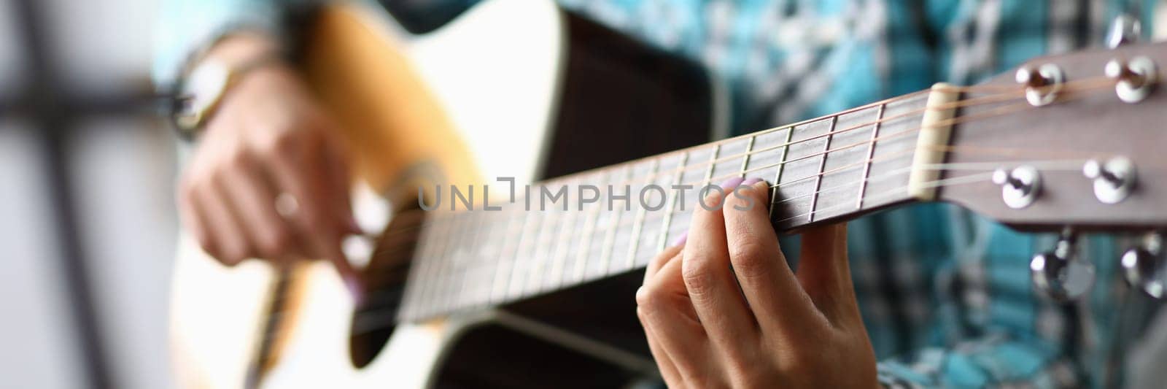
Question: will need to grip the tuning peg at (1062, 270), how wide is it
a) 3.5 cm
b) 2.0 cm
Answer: b)

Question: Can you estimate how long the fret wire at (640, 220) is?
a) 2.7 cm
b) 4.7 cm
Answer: b)

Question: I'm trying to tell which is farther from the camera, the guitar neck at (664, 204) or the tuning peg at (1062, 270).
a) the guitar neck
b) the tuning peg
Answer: a)

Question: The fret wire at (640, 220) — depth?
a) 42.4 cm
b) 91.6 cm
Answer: a)

